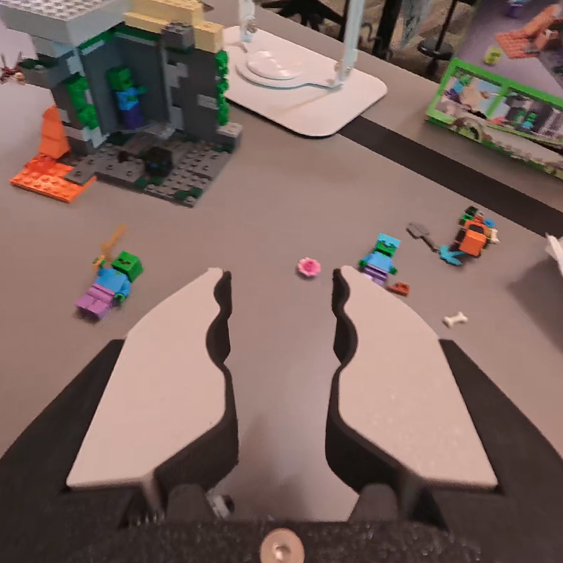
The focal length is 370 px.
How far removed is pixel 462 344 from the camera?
228 mm

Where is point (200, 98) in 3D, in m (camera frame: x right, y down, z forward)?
(-0.065, -0.146, 0.300)

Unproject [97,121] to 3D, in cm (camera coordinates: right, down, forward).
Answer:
(-14.4, -12.4, 29.3)

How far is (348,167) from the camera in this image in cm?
33.3

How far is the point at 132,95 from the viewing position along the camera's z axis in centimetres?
29.4

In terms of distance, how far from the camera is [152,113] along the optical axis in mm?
322

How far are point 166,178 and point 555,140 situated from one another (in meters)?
0.346

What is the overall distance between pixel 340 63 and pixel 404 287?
0.272 metres

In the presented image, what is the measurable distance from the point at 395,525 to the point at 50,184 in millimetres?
307

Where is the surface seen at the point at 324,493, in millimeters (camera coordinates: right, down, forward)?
(20, 100, 168)

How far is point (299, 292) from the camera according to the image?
240 millimetres

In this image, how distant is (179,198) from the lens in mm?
277

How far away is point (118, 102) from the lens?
11.86 inches

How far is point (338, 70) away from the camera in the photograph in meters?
0.397

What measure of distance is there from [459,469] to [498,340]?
20.2 cm

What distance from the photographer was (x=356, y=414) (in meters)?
0.073

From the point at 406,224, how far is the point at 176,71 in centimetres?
21.4
